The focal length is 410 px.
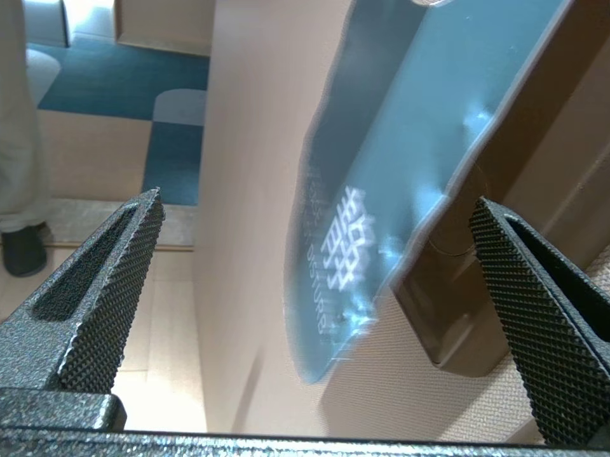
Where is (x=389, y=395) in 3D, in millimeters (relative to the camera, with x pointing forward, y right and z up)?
(182, 37, -74)

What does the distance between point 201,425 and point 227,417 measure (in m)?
0.367

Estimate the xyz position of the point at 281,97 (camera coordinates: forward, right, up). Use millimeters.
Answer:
(342, -21, 110)

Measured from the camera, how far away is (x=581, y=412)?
77mm

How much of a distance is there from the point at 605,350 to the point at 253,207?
383 millimetres

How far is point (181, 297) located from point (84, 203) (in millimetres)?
597

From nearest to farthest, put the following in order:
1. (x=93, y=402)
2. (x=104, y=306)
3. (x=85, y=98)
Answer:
(x=93, y=402), (x=104, y=306), (x=85, y=98)

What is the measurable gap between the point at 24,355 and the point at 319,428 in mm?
225

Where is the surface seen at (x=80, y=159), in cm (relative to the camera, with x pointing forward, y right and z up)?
(167.0, -95.7, 29.3)

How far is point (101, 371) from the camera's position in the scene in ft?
0.249

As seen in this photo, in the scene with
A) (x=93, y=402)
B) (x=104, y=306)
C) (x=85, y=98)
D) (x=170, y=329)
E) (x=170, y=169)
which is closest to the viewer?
(x=93, y=402)

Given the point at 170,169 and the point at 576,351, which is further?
the point at 170,169

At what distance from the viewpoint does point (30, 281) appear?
1145 millimetres

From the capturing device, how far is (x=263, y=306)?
389mm

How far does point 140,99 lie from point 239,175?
1.863 meters

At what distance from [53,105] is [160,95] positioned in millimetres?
531

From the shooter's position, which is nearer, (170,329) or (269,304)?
(269,304)

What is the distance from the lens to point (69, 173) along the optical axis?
5.227 ft

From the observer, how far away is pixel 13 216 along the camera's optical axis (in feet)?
3.833

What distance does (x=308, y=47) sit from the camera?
28.4 centimetres

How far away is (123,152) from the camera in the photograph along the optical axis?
175.0 centimetres

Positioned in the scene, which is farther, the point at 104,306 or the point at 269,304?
the point at 269,304

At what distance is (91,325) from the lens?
0.237 ft
